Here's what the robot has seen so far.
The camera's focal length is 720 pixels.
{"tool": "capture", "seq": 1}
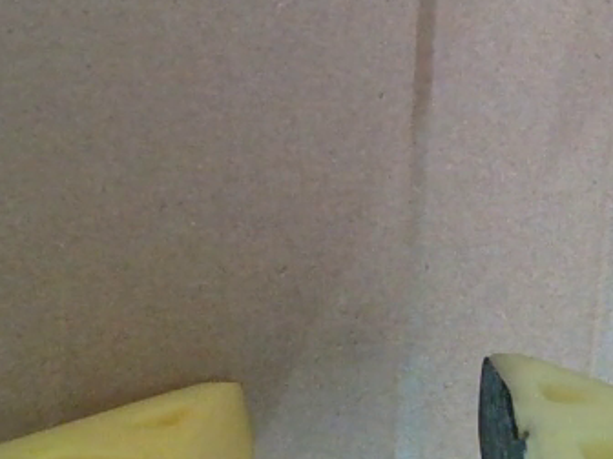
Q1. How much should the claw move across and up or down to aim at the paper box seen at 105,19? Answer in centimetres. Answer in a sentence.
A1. Move 2.8 cm to the left and 4.8 cm up.

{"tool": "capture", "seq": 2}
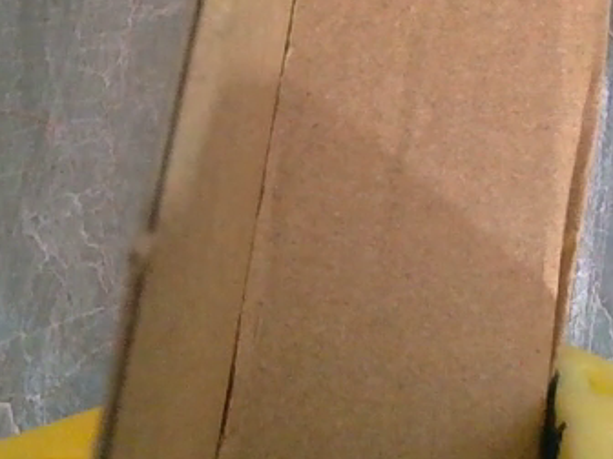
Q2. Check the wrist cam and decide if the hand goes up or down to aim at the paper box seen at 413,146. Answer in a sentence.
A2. The answer is up.

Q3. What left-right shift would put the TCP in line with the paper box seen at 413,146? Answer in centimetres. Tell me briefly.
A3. Something like 0.6 cm to the right.

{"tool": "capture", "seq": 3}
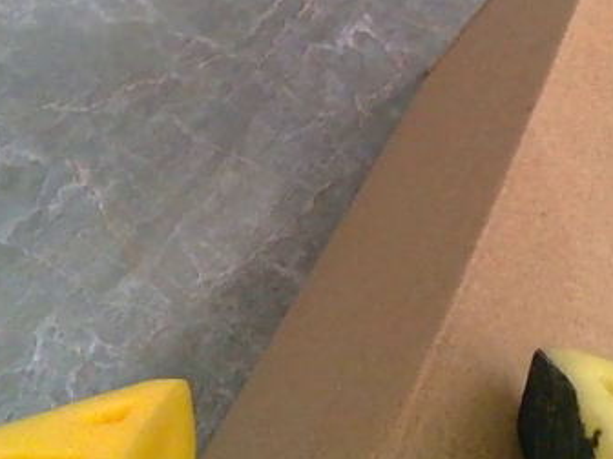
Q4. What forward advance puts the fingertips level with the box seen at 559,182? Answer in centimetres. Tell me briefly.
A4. The box seen at 559,182: 3.1 cm.

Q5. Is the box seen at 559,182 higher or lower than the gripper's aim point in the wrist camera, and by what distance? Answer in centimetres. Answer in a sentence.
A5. The box seen at 559,182 is 1.4 cm up.

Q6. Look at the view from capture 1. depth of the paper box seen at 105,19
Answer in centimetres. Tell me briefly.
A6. Maybe 8.0 cm.

